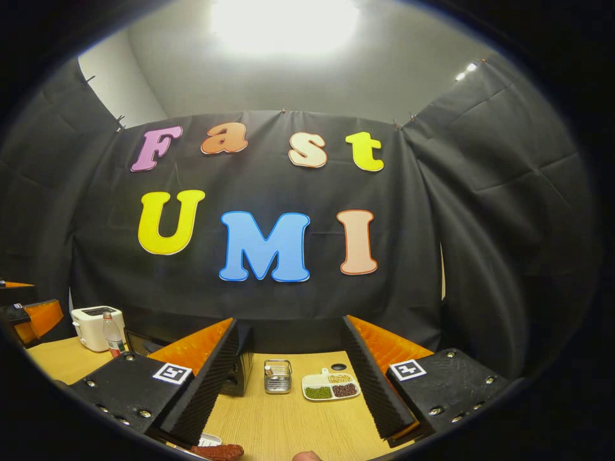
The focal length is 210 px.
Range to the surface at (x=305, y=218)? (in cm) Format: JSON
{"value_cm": 80.3}
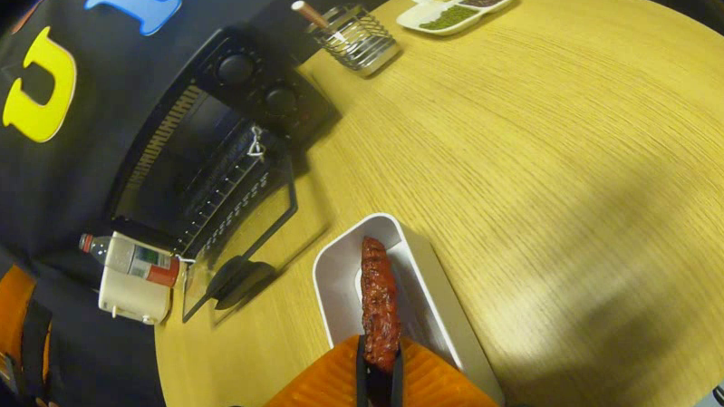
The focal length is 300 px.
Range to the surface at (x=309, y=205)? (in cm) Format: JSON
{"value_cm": 30.1}
